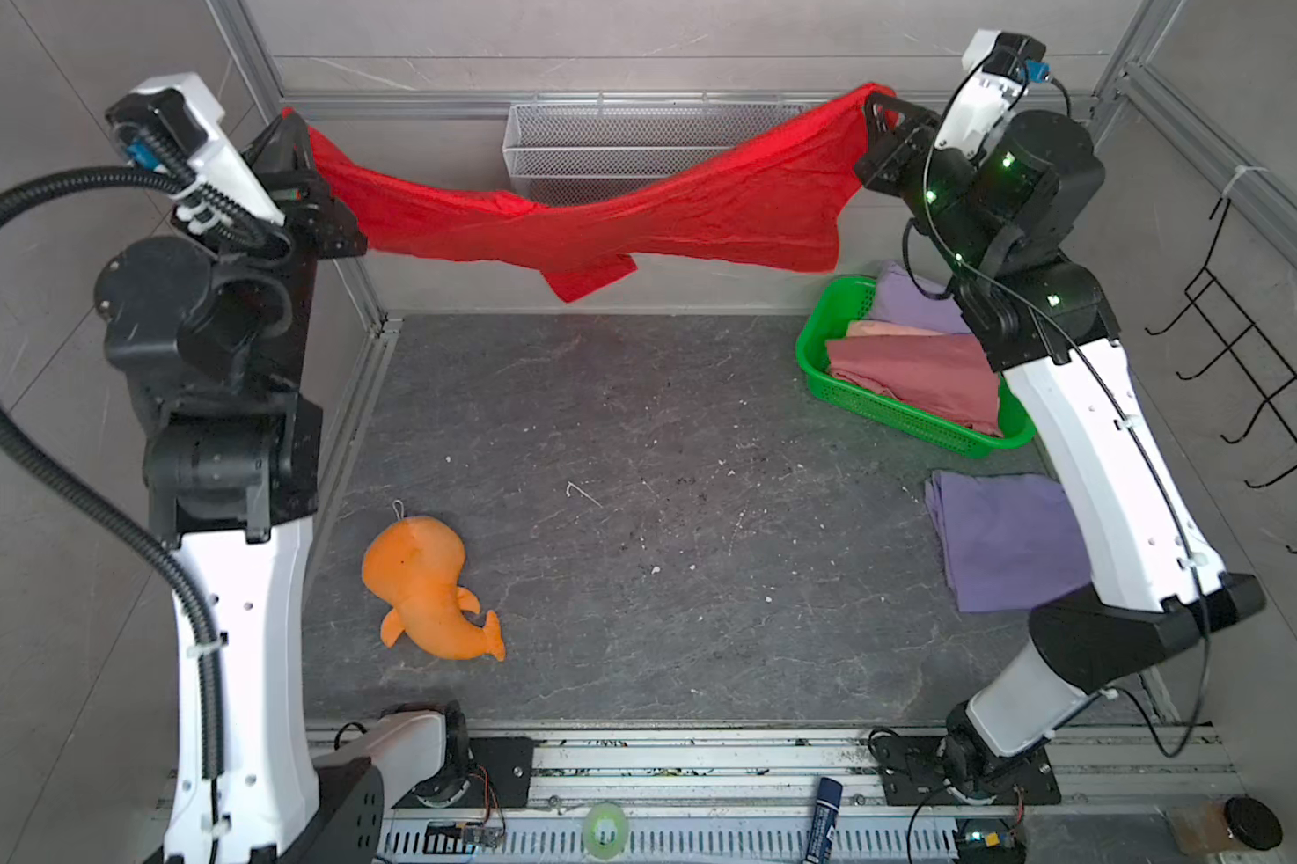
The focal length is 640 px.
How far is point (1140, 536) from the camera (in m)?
0.423
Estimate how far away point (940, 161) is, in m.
0.519
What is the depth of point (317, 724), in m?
0.805
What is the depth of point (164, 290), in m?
0.322
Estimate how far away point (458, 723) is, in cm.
67.4
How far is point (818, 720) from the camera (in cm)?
79.8
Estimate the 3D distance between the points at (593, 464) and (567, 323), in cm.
32.1
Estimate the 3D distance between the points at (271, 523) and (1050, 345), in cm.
50.3
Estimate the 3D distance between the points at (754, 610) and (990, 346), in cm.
54.1
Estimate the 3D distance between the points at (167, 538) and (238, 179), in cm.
21.1
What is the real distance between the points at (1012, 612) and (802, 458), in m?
0.348
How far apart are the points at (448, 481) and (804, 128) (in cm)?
74.2
